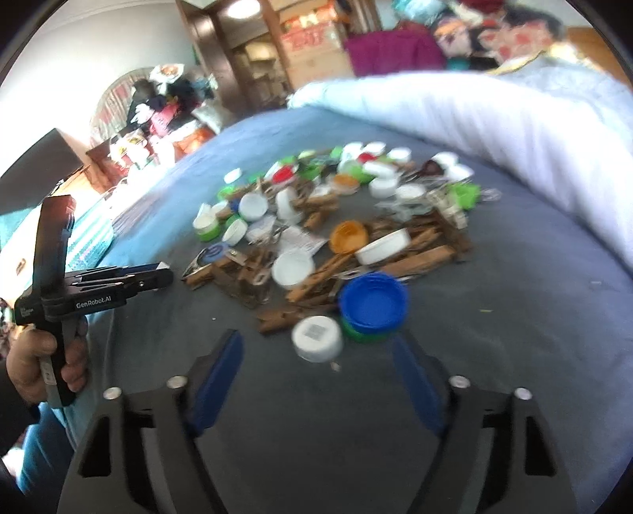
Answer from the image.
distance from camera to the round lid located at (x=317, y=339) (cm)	14.1
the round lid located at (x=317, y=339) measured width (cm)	2.9
